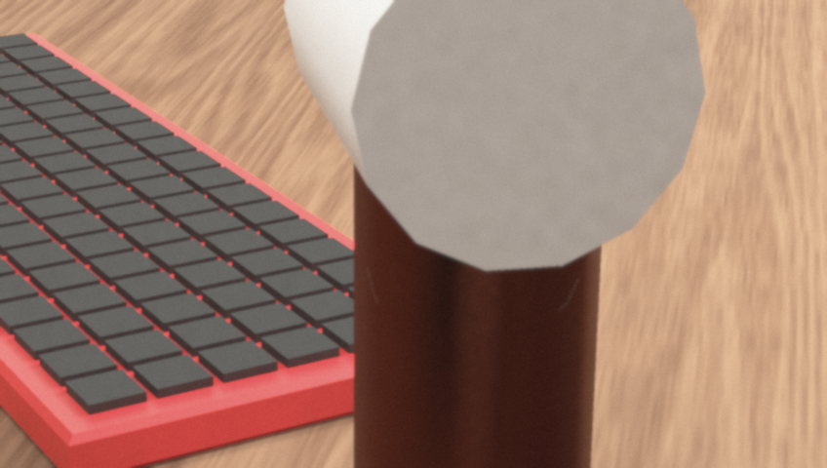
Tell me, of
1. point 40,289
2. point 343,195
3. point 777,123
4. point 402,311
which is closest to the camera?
point 402,311

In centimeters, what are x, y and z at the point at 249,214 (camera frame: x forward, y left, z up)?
(64.2, 5.2, 0.6)

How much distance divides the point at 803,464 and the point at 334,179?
0.251 metres

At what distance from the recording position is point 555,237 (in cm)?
33.5

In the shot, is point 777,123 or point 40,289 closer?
point 40,289

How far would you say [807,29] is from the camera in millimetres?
921

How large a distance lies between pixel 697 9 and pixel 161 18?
25.1 cm

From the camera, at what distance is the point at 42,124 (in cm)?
73.3

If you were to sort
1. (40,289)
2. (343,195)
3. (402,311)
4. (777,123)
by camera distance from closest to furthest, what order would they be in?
(402,311), (40,289), (343,195), (777,123)

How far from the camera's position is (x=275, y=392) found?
53.2 cm

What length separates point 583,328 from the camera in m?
0.361

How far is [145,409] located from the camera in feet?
1.700

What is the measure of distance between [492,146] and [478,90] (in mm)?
10

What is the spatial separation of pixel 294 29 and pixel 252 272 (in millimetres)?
234

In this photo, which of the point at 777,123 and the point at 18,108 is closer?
the point at 18,108

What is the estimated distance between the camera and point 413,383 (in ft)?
1.170

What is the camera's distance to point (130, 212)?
25.33 inches

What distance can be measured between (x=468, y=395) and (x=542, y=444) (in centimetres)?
1.8

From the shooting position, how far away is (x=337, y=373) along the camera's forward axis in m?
0.541

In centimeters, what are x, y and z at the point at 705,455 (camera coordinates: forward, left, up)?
(52.8, -7.6, -5.8)

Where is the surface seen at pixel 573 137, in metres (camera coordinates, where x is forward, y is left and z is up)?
(0.330, -0.026, 0.016)

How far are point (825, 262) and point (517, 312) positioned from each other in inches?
12.88

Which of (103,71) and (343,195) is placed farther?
(103,71)
